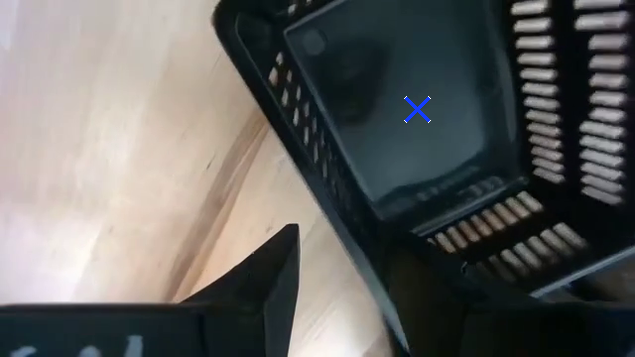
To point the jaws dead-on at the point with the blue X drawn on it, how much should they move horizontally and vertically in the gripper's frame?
3.8 centimetres right, then 3.3 centimetres up
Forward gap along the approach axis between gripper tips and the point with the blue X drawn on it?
~6.2 centimetres
